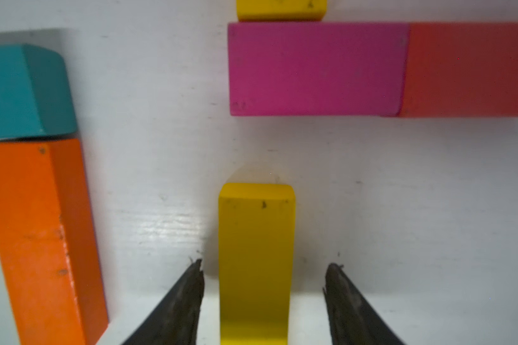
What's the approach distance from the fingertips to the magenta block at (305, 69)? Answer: about 1.6 cm
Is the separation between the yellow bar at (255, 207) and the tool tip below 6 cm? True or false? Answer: true
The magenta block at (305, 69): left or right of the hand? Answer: right
